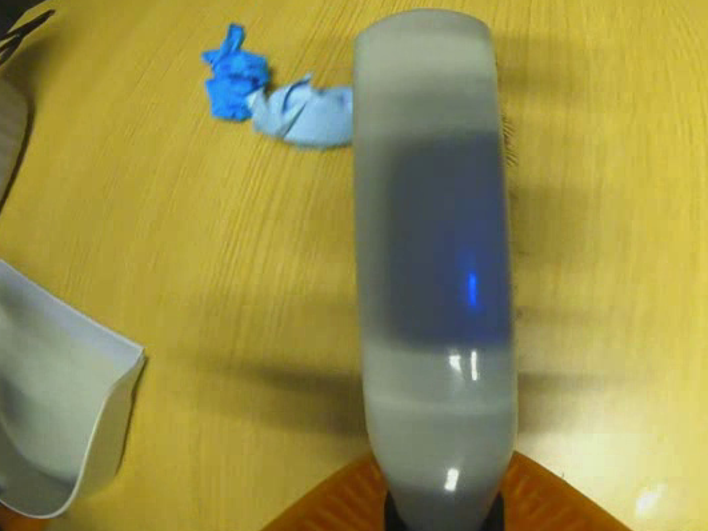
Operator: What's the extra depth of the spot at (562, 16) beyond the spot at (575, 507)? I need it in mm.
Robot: My estimate is 108 millimeters.
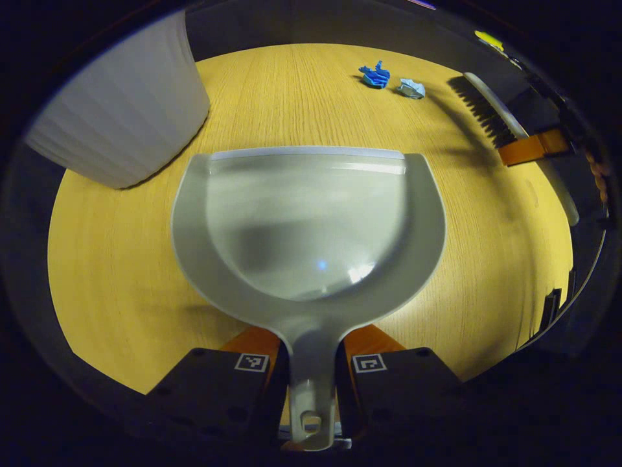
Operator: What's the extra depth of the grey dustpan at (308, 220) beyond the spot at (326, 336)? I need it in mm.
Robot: My estimate is 61 millimeters.
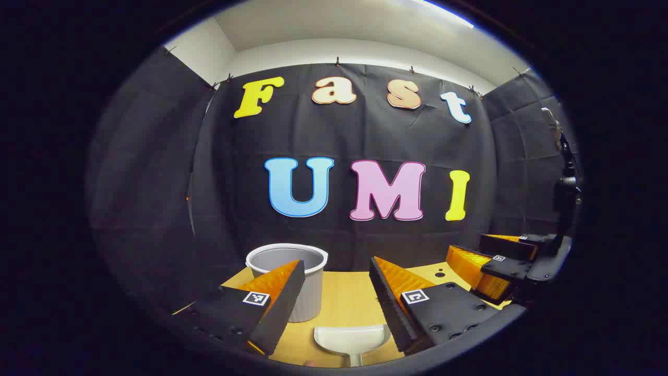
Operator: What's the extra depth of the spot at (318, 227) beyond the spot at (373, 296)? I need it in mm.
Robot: My estimate is 298 millimeters.
